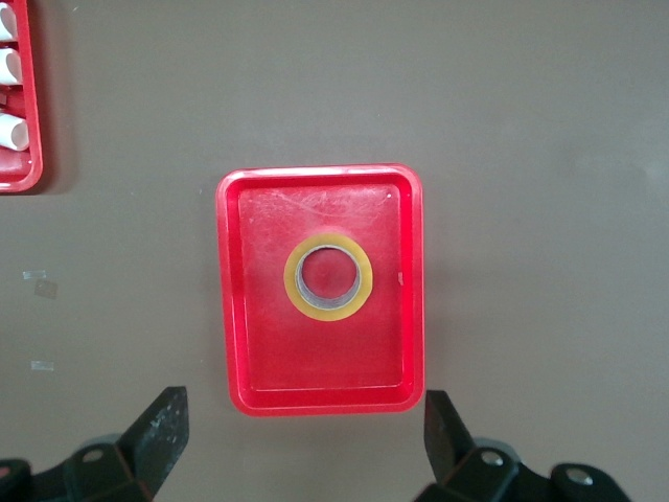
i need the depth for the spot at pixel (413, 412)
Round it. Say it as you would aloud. Fifty-eight centimetres.
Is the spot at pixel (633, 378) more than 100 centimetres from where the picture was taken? No.
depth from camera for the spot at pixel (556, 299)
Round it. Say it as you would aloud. Fifty-six centimetres.
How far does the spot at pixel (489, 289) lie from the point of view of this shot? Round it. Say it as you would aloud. Fifty-six centimetres.
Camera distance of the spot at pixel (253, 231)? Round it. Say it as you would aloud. Fifty-five centimetres.
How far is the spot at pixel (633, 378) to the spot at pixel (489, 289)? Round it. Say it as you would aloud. Twenty-five centimetres.
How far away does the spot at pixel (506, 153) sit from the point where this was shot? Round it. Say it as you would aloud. Fifty-four centimetres.
